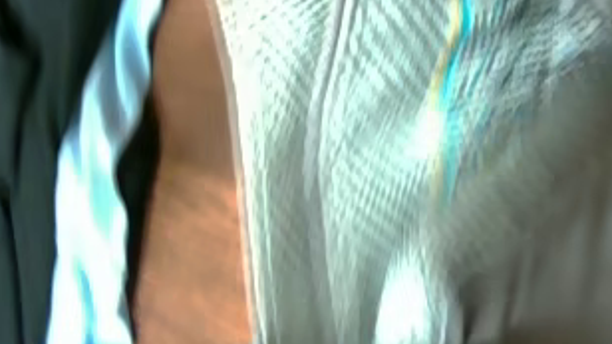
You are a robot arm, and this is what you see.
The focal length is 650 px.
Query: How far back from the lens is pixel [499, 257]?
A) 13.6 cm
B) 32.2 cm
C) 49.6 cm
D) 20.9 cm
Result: D)
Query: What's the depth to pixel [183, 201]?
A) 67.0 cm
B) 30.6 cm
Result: B)
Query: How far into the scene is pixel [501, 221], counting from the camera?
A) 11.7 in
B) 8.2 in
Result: B)
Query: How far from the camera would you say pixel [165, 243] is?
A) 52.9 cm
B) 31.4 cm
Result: B)
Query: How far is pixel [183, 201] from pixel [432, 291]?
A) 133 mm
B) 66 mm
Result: A)
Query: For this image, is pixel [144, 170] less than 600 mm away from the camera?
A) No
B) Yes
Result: B)
